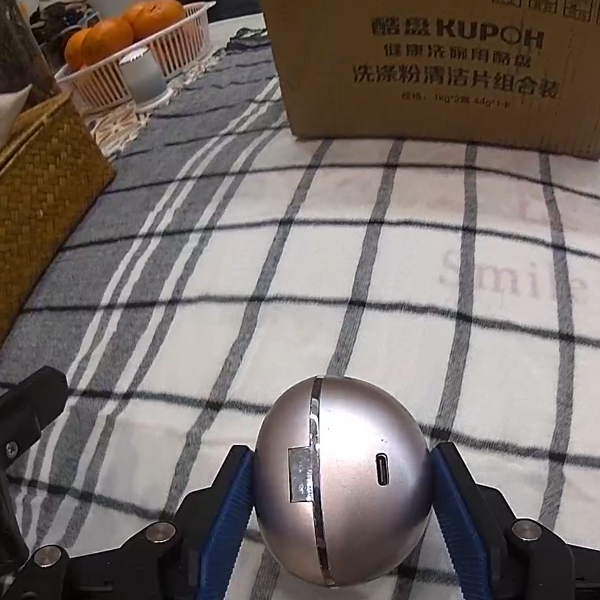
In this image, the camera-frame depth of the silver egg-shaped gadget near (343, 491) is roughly 9.9 centimetres.
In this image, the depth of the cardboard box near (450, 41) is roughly 18.2 centimetres.
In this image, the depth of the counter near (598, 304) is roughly 17.6 centimetres.
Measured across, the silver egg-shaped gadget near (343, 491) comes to 5.0 centimetres.
